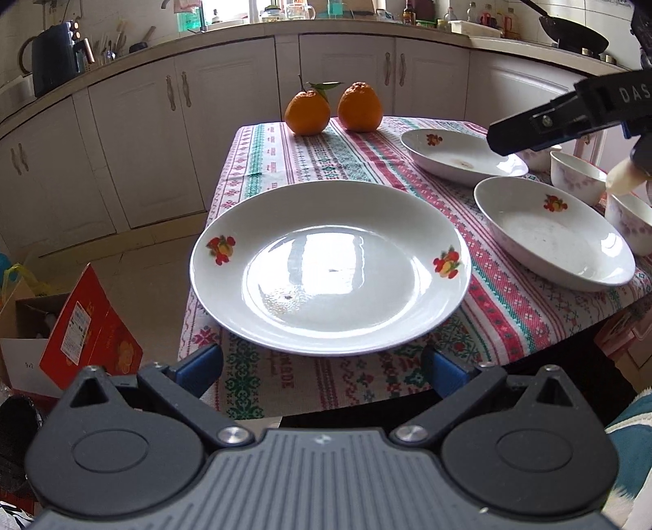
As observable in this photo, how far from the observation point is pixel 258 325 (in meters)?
0.164

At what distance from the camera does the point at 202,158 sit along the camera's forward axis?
107.6 centimetres

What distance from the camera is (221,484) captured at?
4.3 centimetres

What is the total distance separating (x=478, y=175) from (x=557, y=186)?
6.66 inches

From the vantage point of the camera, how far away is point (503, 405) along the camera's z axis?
8.0 cm

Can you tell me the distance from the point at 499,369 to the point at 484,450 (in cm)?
4.4

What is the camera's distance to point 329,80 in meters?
0.990

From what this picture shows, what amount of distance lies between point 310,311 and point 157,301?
1.016 m

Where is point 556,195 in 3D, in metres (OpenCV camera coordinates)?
(0.271, -0.091, 0.266)

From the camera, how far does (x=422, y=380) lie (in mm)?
149

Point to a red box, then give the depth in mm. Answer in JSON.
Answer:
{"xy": [89, 330], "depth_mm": 554}

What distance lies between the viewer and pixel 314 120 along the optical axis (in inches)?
18.30

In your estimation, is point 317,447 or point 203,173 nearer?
point 317,447

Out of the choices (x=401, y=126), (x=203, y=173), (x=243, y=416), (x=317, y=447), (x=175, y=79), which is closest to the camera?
(x=317, y=447)

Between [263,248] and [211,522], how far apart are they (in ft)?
0.687

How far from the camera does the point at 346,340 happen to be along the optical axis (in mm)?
159

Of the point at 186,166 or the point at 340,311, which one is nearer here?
the point at 340,311

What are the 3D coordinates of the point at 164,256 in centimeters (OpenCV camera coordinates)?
(-68.4, -7.6, 118.8)
